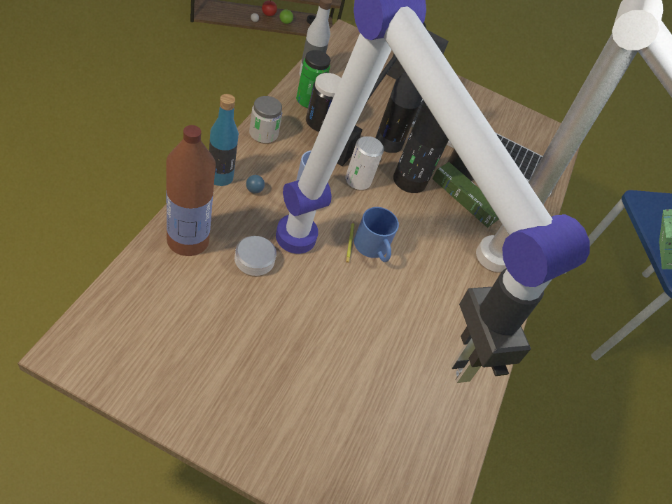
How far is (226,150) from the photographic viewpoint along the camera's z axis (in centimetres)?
133.3

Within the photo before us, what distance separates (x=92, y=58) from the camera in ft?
8.64

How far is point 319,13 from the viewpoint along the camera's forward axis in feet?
5.14

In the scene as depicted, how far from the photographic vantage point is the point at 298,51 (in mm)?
2964

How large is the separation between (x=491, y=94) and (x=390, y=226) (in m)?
0.71

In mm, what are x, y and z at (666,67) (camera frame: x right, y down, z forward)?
(518, -289, 973)

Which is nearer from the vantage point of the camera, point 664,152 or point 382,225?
point 382,225

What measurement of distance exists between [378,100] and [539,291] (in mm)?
1072

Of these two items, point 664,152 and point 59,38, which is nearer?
point 59,38

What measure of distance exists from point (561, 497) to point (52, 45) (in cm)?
260.2

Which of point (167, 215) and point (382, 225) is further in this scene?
point (382, 225)

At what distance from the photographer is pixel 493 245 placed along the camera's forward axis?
4.653 ft

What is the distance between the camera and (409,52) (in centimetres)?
82.1

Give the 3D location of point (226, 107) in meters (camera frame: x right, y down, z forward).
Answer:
(-0.222, -0.293, 1.257)

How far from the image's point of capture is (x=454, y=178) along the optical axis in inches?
60.92

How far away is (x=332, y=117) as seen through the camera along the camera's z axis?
40.83 inches

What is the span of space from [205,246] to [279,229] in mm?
161
